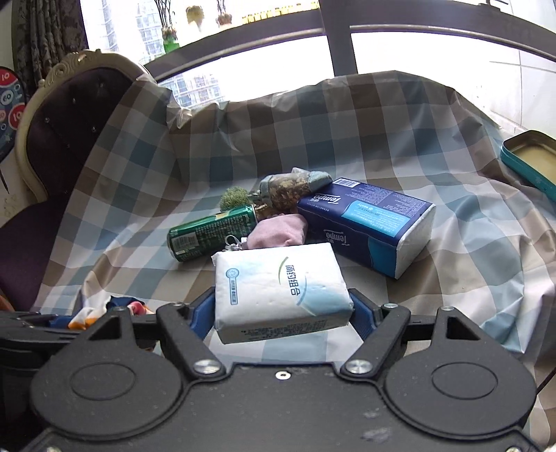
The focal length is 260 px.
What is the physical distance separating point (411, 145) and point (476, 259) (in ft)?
1.114

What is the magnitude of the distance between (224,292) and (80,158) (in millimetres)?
751

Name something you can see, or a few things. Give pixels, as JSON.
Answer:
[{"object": "dark padded chair", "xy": [59, 132]}, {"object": "open teal tin", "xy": [532, 162]}]

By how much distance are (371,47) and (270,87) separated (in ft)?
1.144

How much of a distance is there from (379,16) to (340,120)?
0.407 metres

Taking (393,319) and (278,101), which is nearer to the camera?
(393,319)

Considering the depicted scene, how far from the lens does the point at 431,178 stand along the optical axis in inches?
18.08

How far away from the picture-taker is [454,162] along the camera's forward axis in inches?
18.55

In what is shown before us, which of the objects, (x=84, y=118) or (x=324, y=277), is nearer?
(x=324, y=277)

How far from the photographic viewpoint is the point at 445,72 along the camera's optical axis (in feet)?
2.077

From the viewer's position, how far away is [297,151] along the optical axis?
23.20 inches

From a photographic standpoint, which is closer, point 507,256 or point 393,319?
point 393,319

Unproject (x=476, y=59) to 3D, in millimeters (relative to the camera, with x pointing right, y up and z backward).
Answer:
(683, 604, -584)

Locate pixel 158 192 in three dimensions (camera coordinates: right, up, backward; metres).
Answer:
(-0.335, 0.095, -0.629)

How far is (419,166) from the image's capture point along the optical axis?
50.1 cm

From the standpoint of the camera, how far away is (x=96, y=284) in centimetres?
35.8

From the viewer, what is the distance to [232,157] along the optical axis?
2.046ft

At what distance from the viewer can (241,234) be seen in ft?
1.244
